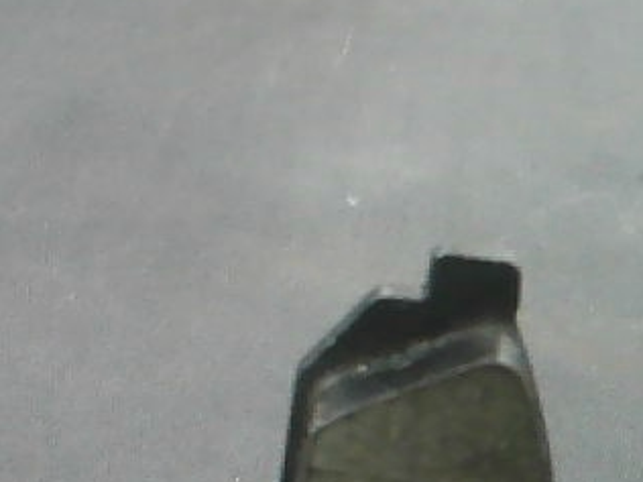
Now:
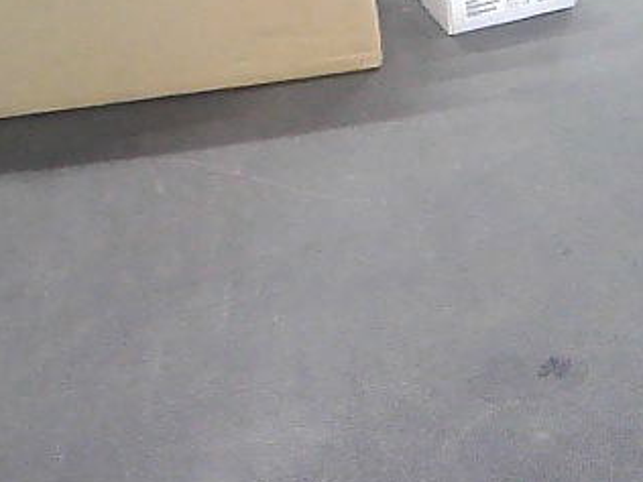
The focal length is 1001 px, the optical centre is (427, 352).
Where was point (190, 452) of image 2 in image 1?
[290, 155]
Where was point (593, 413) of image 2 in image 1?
out of view
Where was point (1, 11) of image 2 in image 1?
out of view
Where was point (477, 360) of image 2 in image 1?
[581, 153]
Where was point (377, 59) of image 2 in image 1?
out of view
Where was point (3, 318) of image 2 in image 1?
out of view
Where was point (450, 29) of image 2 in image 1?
out of view
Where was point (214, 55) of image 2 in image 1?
out of view
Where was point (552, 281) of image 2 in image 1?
out of view
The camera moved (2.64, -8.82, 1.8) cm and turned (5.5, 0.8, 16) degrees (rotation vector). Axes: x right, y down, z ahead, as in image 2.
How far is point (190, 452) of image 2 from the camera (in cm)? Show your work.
Same point in image 1: (290, 155)
Lens distortion: small
With the camera's turn undone = (290, 155) rotated by (-5.5, -0.8, -16) degrees = (242, 298)
Shift in y = 298 - 452 = -154 px
Pixels from centre = 298 - 352 = -54 px
Depth = (focal length * move down - pixels from centre * move ahead) / shift = (1001 * (-8.82) - (-54) * 1.8) / (-154) = (-8828.82 - (-97.2)) / (-154) = -8731.62 / (-154) = 56.7 cm
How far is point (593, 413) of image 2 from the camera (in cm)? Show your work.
Same point in image 1: out of view, so can't triangulate
Depth: about 55.9 cm
